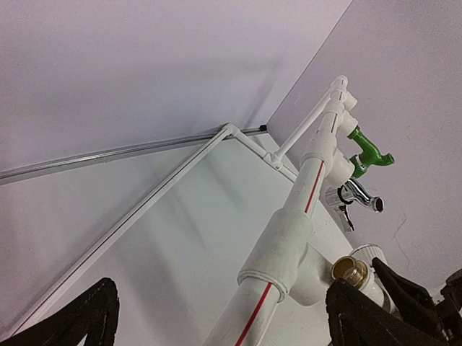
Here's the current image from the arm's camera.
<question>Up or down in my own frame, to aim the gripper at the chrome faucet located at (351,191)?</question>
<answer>Down.</answer>
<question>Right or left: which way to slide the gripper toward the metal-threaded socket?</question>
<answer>Right.</answer>
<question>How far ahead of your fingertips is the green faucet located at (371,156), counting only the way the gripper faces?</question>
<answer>28.3 cm.</answer>
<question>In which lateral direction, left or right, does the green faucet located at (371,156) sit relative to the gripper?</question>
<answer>Right.</answer>
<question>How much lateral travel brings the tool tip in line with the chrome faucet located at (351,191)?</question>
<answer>15.3 cm right.</answer>
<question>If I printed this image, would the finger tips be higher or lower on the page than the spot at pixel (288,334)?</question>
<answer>Higher.</answer>
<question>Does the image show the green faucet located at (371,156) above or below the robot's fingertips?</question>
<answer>Above.</answer>
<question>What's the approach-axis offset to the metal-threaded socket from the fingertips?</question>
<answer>3.5 cm.</answer>
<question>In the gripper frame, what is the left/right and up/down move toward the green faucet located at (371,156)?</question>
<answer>25.0 cm right and 5.4 cm down.</answer>
